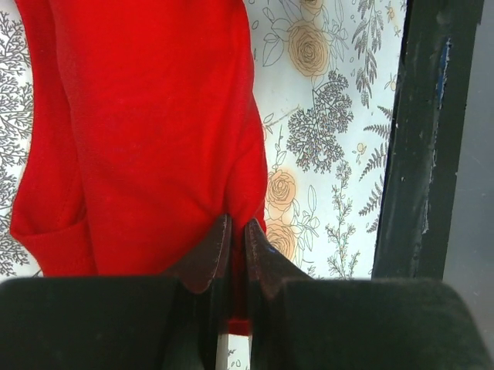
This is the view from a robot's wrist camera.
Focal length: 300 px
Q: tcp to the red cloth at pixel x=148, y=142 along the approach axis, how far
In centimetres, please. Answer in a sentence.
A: Along the gripper's pointing direction, the red cloth at pixel x=148, y=142 lies ahead of the fingertips by 0.9 centimetres.
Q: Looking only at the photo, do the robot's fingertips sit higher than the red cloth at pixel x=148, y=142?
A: No.
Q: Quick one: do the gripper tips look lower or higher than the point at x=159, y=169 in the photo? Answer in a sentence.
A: In the photo, the gripper tips appear lower than the point at x=159, y=169.
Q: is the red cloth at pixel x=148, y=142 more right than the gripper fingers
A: no
